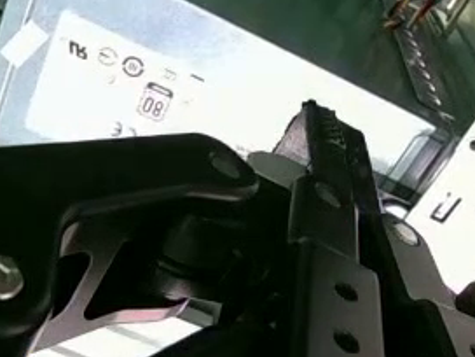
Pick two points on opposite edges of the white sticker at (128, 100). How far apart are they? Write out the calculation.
Actual size ≈ 4.6 cm
Edges: (42, 69), (185, 121)
Size in pixels = sqrt((185 - 42)^2 + (121 - 69)^2) = 152 px
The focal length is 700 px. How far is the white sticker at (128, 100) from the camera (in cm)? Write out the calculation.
Distance from the camera = focal length * actual size / size in pixels = 700 * 4.6 / 152 = 21.2 cm
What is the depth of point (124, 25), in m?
0.204
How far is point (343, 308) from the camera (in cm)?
9.1
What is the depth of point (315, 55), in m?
0.216
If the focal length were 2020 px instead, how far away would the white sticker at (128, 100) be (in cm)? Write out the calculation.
Distance from the camera = focal length * actual size / size in pixels = 2020 * 4.6 / 152 = 61.1 cm
